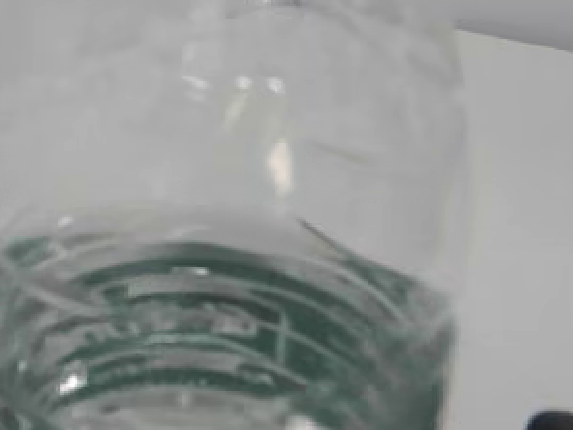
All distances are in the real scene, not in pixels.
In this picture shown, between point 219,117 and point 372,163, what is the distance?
83 mm

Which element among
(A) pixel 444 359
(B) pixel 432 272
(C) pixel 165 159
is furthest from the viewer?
(C) pixel 165 159

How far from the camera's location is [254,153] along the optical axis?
41.9 centimetres

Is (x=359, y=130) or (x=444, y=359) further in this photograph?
(x=359, y=130)

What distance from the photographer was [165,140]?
42.4 centimetres

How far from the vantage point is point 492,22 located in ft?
2.13

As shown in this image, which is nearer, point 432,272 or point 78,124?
point 432,272

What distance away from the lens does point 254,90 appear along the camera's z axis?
49.9 centimetres

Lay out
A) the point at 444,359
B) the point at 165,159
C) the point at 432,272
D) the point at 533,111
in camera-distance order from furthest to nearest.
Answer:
the point at 533,111
the point at 165,159
the point at 432,272
the point at 444,359

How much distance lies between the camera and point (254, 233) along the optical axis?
1.141ft

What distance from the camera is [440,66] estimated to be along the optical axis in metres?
0.56

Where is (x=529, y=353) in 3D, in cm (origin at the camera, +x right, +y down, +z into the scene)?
(7.2, 4.1, 29.6)

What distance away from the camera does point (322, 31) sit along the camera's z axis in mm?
611

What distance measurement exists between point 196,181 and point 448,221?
10.0 cm

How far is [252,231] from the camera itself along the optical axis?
13.76 inches

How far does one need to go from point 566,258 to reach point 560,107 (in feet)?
0.59

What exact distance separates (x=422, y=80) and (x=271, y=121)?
0.12 meters

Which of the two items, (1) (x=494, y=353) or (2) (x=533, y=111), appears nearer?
(1) (x=494, y=353)

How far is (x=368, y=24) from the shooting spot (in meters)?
0.65

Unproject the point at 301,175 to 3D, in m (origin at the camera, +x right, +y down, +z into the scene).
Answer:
(0.006, -0.017, 0.402)

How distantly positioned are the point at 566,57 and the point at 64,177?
1.156 feet

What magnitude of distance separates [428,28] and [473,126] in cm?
18.6

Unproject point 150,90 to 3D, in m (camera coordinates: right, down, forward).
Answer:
(-0.070, -0.064, 0.484)
